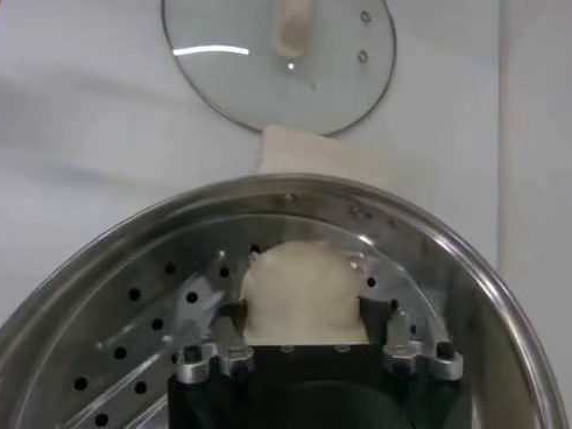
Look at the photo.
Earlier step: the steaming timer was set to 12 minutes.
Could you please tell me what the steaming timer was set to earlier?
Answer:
12 minutes
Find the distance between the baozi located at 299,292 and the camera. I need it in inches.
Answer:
The distance from the camera to the baozi located at 299,292 is 9.0 inches.
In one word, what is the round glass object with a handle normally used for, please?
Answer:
Covering
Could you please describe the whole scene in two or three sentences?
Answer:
A black gripper holds a pale, rounded, dough-like item over a shiny metal pan with a perforated base. A round glass lid lies on the white surface beyond the pan, with a flat, pale piece of material near its edge.
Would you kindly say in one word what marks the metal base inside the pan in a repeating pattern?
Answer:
Holes
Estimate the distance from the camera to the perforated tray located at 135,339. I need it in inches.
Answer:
The perforated tray located at 135,339 lies at roughly 9.0 inches from the camera.
